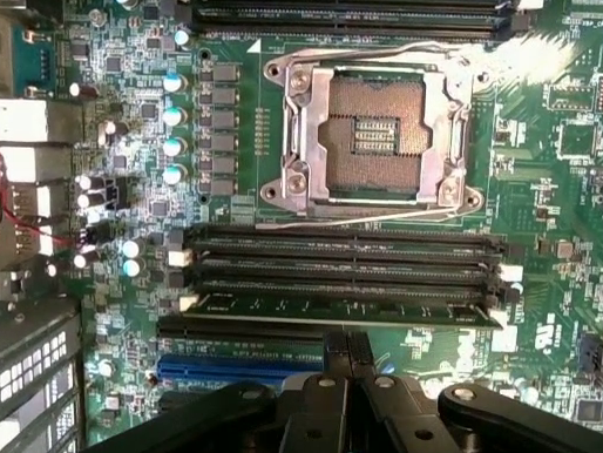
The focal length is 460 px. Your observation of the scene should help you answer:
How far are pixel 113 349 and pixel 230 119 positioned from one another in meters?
0.131

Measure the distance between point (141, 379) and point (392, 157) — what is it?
16.8 cm

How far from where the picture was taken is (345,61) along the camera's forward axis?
0.668 feet

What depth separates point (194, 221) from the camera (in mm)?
223

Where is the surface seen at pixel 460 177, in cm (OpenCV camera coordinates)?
(7.2, -2.2, 20.6)

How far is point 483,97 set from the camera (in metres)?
0.203

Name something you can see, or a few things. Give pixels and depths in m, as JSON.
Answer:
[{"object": "bare metal processor socket", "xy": [367, 136], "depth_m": 0.209}, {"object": "ram", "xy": [343, 303], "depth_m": 0.216}]

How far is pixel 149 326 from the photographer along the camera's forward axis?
0.769 feet

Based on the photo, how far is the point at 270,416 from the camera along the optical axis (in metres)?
0.099

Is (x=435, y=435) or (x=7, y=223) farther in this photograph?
(x=7, y=223)

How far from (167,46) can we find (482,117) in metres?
0.147

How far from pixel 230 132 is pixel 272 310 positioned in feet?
0.273

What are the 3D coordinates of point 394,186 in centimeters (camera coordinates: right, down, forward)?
(4.3, -1.9, 21.0)

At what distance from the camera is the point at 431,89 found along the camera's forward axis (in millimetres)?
199

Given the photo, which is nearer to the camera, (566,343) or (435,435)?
(435,435)

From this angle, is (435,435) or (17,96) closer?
(435,435)

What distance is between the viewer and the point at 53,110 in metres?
0.195

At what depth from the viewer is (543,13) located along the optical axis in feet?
0.639
